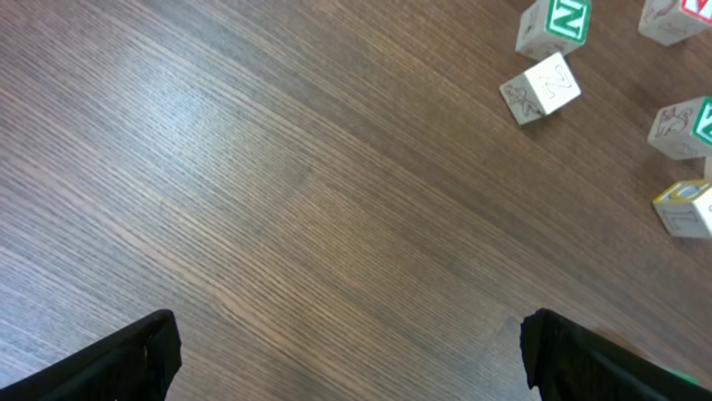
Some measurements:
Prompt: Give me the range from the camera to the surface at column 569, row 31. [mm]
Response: 229

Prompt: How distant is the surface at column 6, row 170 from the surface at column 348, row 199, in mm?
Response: 191

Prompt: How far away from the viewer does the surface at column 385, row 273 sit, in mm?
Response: 232

